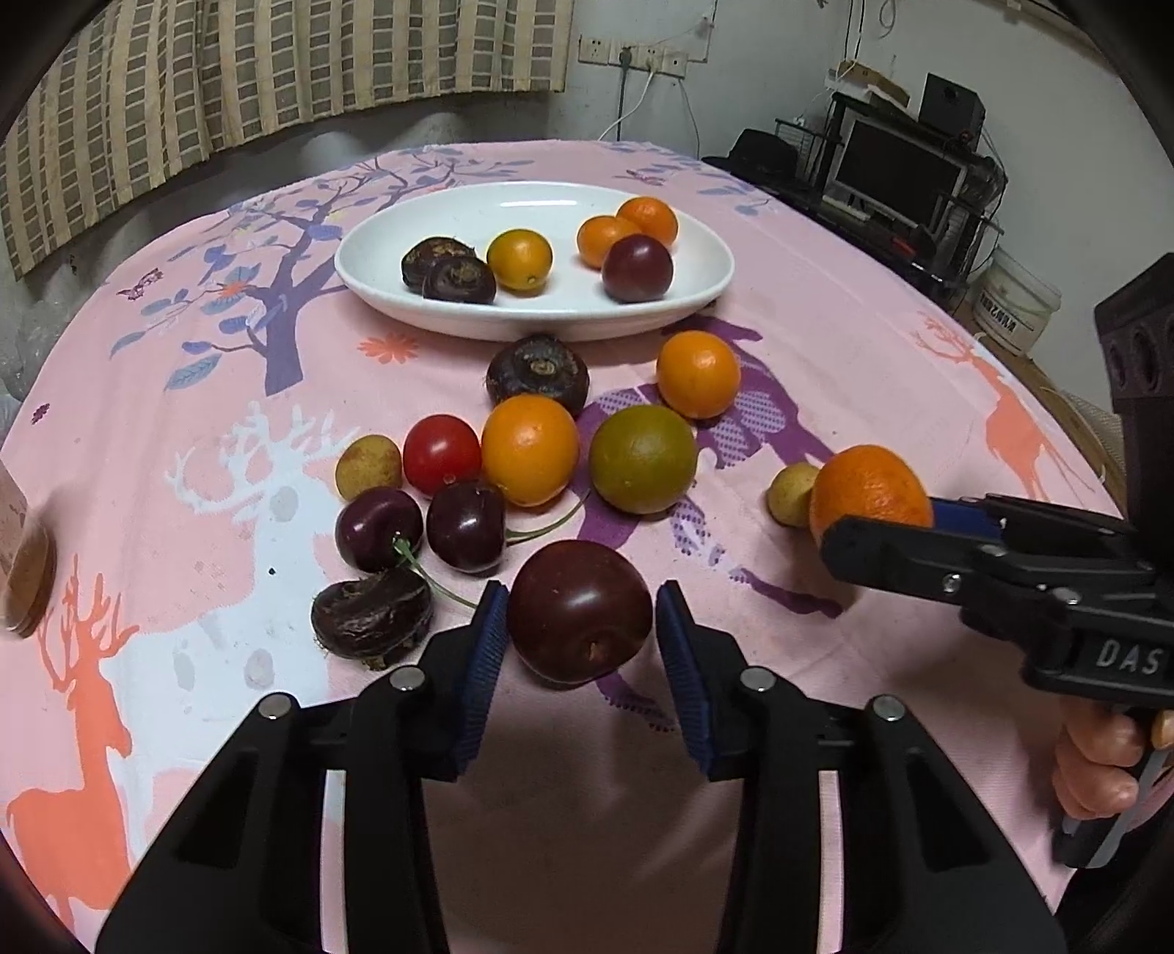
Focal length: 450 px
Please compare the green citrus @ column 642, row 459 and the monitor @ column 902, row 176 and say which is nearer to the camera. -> The green citrus.
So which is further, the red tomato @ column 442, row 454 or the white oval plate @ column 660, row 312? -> The white oval plate.
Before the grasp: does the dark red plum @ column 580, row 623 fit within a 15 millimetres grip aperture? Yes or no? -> No.
